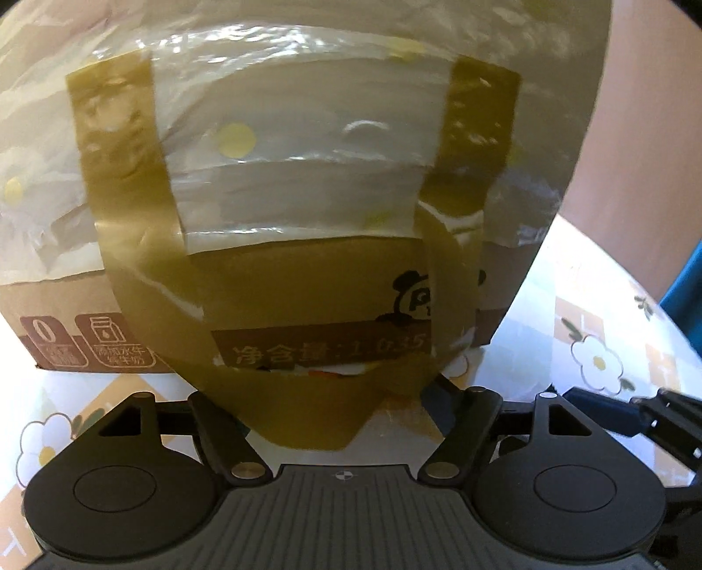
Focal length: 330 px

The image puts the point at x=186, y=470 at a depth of 5.6 cm.
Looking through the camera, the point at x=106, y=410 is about 15.5 cm away.
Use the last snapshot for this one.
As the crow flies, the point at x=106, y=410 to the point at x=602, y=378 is 37.9 cm.
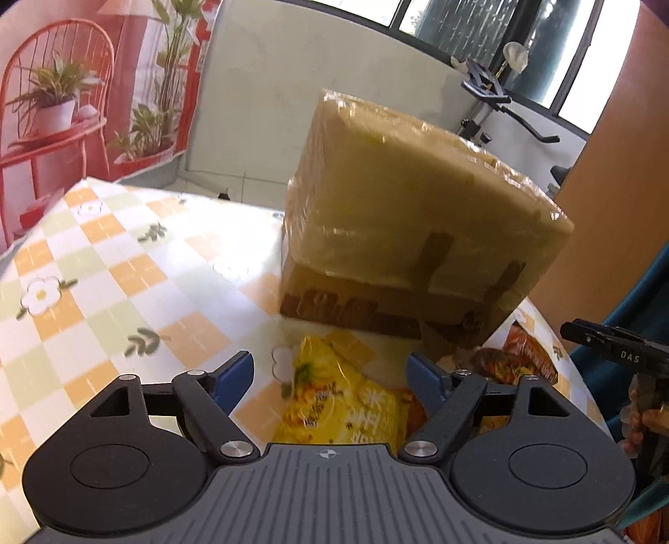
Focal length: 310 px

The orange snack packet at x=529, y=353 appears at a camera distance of 31.7 cm.
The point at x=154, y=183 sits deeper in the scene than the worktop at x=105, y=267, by 86.8 cm.
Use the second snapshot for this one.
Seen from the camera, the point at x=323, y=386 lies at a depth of 19.5 cm.
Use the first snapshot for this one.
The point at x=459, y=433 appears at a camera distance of 7.4 cm.
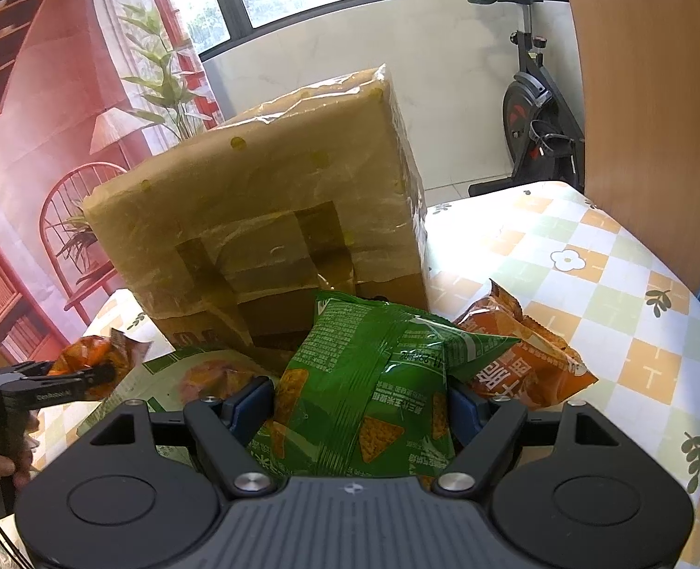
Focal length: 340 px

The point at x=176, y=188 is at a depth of 21.2 cm.
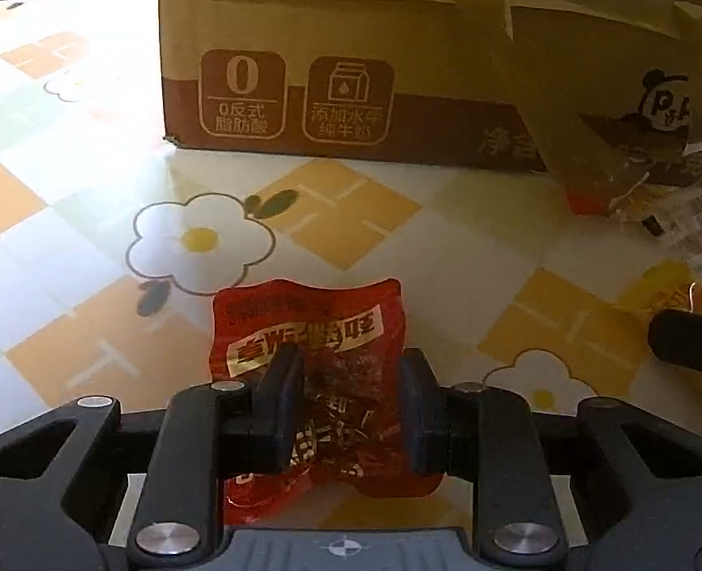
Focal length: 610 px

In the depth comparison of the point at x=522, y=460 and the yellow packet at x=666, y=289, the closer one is the point at x=522, y=460.
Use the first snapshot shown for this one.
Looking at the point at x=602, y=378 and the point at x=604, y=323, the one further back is the point at x=604, y=323.
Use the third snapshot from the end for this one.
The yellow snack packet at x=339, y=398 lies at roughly 18.8 cm from the camera.
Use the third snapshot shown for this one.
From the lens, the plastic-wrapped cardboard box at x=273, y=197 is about 21.3 cm away.
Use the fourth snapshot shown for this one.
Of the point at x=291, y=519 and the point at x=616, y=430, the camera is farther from the point at x=291, y=519.
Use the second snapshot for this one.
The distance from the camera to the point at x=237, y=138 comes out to 138.4 cm.
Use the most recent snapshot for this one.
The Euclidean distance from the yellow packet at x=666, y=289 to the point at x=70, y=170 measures 27.3 cm.
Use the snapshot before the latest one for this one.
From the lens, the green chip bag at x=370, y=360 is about 12.2 cm away.
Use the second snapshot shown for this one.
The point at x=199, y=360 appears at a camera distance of 24.9 cm.
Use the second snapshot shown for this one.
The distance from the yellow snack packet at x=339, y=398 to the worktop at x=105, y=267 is 27.7 cm.
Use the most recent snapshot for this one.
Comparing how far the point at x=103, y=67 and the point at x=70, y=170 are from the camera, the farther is the point at x=103, y=67.
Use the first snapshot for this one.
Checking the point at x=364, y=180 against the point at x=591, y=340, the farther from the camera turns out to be the point at x=591, y=340.
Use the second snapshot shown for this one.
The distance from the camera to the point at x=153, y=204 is 38.2 cm.
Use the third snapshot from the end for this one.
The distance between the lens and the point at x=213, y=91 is 119.1 cm.
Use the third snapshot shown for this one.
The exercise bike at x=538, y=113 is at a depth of 93.5 cm.
